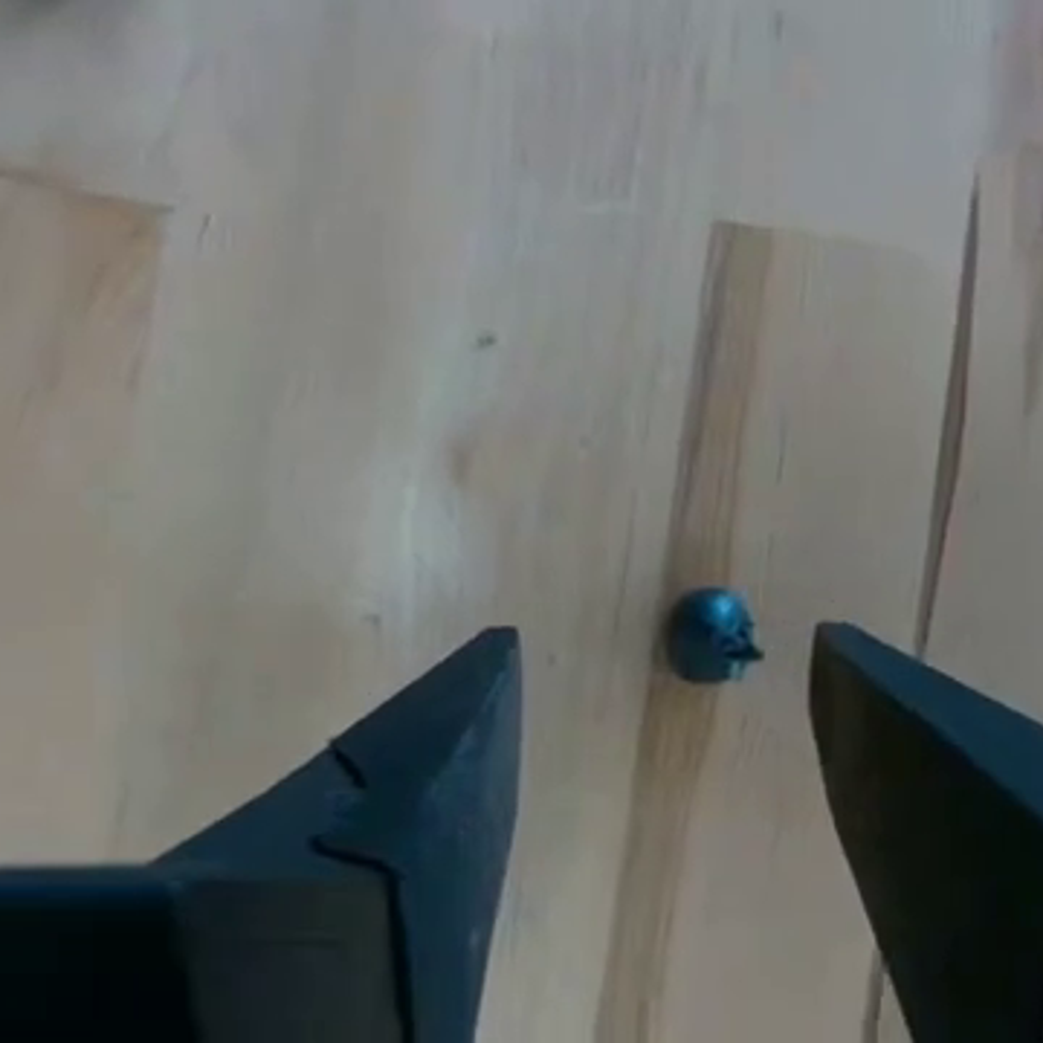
gripper opening for the tiny dark blue berry @ (711, 630) (centimetres) ... 1.4
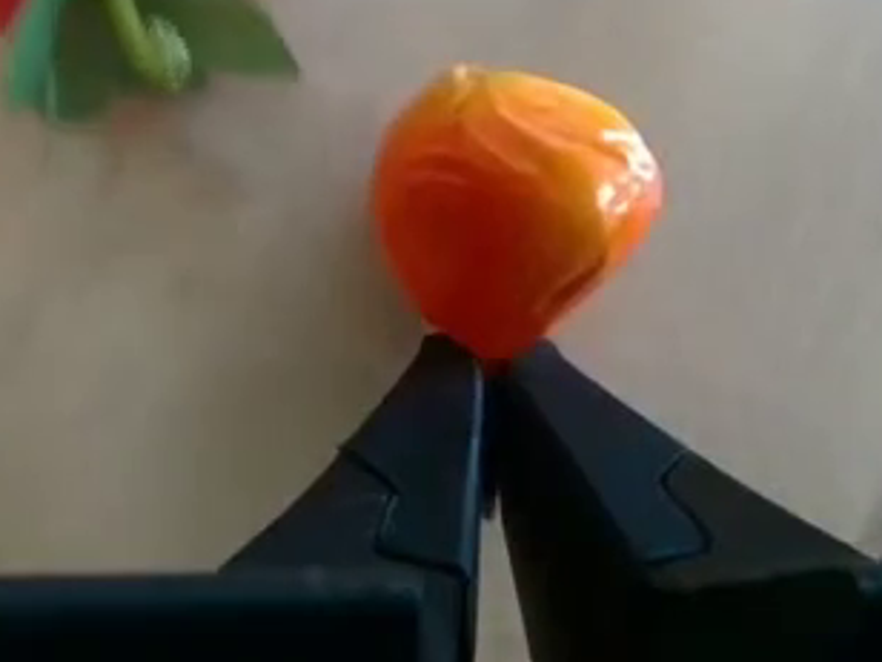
gripper opening for the small orange fruit @ (514, 207) (centimetres) ... 2.9
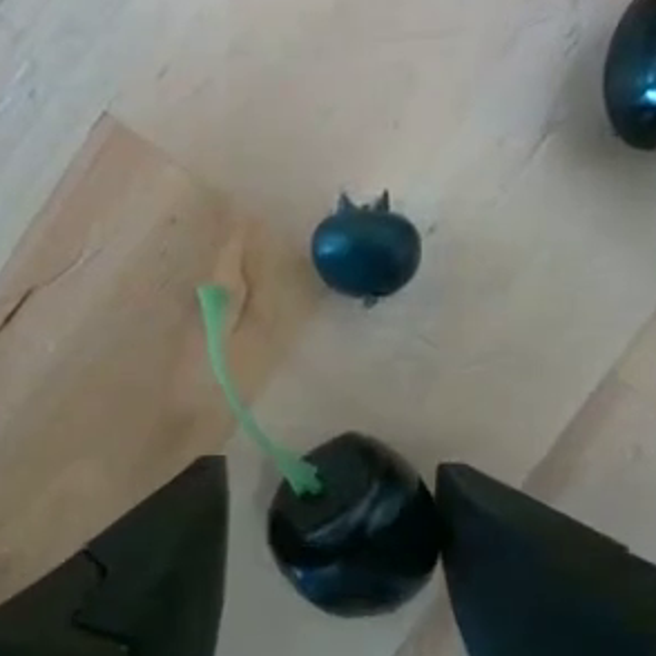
gripper opening for the small dark berry @ (367, 251) (centimetres) ... 1.4
